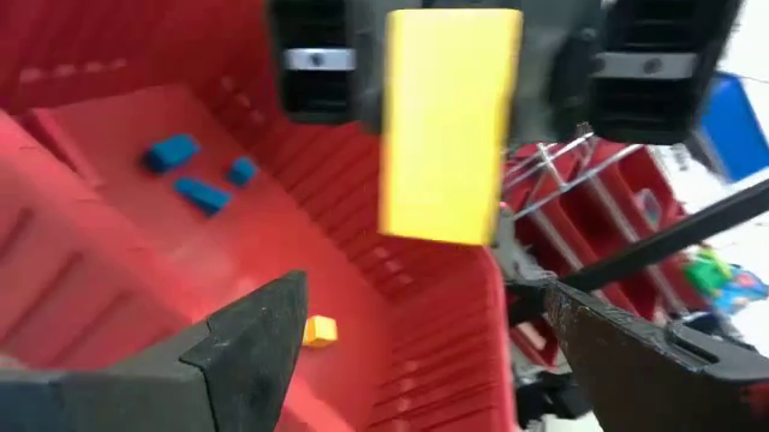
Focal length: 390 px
Operator: To drag a cursor across this photo from the yellow block located at (x=452, y=46) to the blue cube located at (x=172, y=151), which way would you move the mouse, left or right? Format: JSON
Robot: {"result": "left"}
Operator: From the camera's view, which of right or left makes the statement 'the yellow block located at (x=452, y=46) lies to the ___ of the blue cube located at (x=172, y=151)' untrue? Format: JSON
Robot: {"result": "left"}
